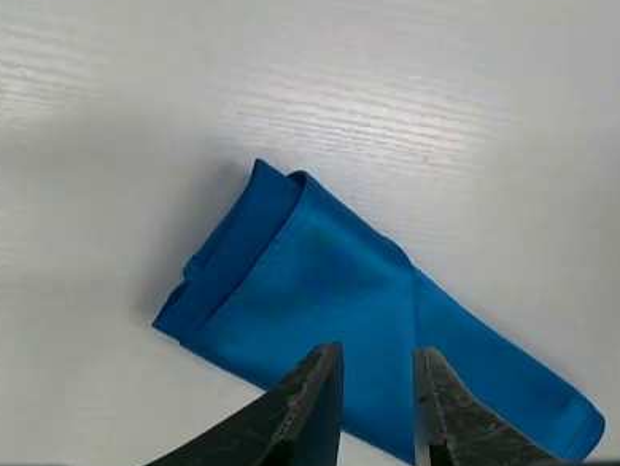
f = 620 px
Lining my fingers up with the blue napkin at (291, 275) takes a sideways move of 0.039m left.
